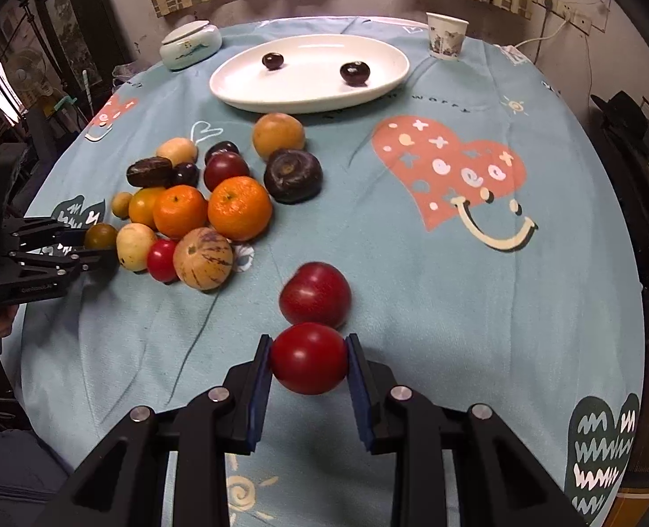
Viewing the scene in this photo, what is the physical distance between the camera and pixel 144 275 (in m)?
0.188

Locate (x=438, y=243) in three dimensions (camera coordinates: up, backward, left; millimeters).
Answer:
(15, -184, -82)

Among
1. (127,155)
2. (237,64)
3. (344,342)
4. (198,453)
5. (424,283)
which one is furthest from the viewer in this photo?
(237,64)

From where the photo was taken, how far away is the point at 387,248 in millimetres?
185

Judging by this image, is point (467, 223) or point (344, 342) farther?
point (467, 223)

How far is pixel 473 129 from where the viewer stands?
0.233 m

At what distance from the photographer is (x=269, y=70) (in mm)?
318

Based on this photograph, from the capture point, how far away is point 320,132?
243mm

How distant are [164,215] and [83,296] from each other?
0.127m

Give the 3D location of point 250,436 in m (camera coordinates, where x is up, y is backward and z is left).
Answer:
(-0.049, -0.064, 0.021)

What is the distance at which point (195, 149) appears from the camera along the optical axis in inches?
9.37

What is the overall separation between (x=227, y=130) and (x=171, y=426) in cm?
28.7

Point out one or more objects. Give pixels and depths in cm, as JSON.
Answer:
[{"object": "red plum", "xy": [315, 294], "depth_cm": 14.0}, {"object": "red tomato", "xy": [309, 359], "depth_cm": 10.3}, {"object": "white oval plate", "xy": [244, 80], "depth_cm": 30.6}]

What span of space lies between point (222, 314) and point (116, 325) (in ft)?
0.330

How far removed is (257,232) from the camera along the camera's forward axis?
0.608 ft

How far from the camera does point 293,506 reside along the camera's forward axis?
111 millimetres

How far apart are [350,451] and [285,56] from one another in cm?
47.9

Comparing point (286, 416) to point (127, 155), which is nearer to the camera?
point (286, 416)
